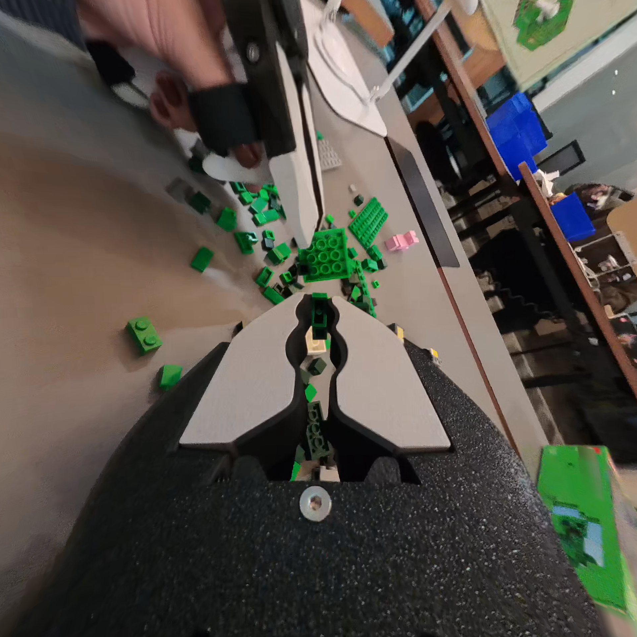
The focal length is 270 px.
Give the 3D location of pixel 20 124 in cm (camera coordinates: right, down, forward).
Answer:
(-14.1, -9.2, 12.7)

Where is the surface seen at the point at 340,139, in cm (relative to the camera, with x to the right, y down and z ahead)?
(2.8, -23.3, 34.7)

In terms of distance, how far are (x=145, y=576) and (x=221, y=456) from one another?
2.2 centimetres

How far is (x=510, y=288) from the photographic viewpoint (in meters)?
1.436

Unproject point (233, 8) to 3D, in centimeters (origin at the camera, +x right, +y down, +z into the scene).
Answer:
(-3.2, -11.6, 10.0)

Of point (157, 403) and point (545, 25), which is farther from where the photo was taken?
point (545, 25)

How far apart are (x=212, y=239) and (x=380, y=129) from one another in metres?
0.414

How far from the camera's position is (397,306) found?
0.300 meters

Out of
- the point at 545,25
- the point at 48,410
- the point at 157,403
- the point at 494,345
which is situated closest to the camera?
the point at 157,403

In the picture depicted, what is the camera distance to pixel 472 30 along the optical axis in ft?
1.004

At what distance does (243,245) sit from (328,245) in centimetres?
5.9

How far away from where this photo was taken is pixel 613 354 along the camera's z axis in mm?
1156

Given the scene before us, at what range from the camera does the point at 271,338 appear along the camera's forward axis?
0.316 feet

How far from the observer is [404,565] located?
0.139 feet

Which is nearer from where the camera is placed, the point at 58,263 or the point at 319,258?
the point at 58,263

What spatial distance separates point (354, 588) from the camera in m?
0.040

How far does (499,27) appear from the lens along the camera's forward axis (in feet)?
0.963

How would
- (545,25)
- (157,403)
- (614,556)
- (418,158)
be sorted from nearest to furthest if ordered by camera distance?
(157,403)
(614,556)
(545,25)
(418,158)

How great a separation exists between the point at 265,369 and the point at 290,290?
0.384 feet

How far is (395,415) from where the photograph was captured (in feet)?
0.230

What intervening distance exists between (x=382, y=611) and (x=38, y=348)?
14.2 centimetres

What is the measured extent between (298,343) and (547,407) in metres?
4.269

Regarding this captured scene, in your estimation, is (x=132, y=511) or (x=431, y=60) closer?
(x=132, y=511)
